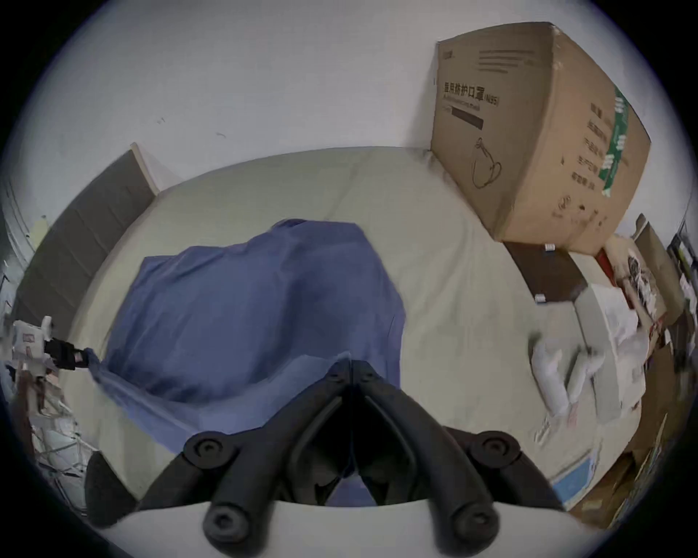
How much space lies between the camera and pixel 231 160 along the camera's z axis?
0.78 metres

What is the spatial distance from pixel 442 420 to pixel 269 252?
38.0 centimetres

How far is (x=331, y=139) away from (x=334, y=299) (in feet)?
2.48

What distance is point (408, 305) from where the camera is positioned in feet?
0.98

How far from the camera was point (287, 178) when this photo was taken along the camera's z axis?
0.59 m

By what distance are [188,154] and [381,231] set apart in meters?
1.07

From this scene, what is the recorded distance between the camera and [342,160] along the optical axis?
25.56 inches

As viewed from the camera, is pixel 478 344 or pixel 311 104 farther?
pixel 311 104

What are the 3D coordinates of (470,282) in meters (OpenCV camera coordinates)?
(0.208, 0.006, 0.316)

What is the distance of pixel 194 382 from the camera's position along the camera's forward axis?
0.744ft

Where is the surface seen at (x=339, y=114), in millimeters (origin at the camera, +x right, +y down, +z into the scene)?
(-40, -656, 651)

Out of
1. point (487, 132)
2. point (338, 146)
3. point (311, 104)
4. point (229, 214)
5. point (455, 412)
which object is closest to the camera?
point (455, 412)

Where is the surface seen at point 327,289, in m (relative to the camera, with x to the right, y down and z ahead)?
(-0.034, 0.016, 0.314)

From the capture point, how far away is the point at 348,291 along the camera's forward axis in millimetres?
309

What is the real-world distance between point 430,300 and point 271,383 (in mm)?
256

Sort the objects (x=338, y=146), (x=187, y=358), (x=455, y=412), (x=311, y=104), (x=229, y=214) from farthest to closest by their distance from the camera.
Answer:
(x=338, y=146), (x=311, y=104), (x=229, y=214), (x=187, y=358), (x=455, y=412)

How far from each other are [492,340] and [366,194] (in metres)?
0.42

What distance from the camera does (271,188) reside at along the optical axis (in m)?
0.55

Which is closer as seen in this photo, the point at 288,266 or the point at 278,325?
the point at 278,325

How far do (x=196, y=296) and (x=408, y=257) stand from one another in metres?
0.40

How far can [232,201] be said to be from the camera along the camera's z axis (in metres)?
0.54

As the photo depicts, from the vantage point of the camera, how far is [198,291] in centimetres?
33.3

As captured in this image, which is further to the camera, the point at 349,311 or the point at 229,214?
the point at 229,214
